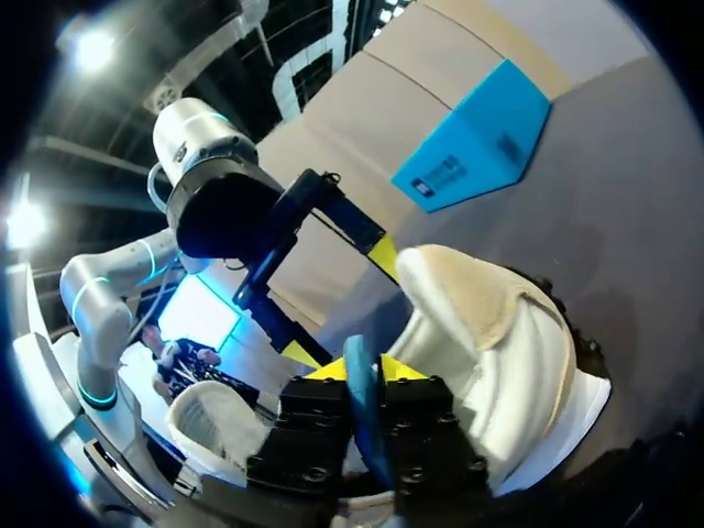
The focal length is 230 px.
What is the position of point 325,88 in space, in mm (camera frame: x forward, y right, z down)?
(1483, -359, -1531)

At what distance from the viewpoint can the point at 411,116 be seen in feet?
5.08

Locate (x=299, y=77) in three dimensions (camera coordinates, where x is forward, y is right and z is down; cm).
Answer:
(373.6, -154.6, -439.0)

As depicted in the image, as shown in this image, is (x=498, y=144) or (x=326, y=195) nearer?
(x=326, y=195)

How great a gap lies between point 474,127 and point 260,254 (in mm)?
315

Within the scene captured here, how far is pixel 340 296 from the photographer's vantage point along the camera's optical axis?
173.5 centimetres

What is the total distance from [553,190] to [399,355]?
0.822 ft

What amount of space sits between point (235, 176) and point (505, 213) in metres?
0.30

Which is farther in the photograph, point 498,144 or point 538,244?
point 498,144

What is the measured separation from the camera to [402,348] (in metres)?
0.12

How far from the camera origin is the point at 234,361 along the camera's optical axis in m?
1.69

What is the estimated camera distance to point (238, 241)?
0.15 m

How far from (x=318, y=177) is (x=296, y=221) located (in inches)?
1.42

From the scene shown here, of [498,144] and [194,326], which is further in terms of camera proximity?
[194,326]

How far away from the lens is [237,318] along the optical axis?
173.5 centimetres

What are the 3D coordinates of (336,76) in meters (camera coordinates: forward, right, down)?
(1.436, -0.268, -1.641)

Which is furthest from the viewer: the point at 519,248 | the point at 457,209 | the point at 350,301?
the point at 350,301

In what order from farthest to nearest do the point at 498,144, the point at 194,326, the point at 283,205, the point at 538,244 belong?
the point at 194,326, the point at 498,144, the point at 538,244, the point at 283,205

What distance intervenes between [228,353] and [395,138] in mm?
2304

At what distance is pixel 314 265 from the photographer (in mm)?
1657

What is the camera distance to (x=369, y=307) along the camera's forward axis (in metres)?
0.52

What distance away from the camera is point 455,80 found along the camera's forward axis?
4.329 ft

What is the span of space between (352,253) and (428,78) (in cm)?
159.8
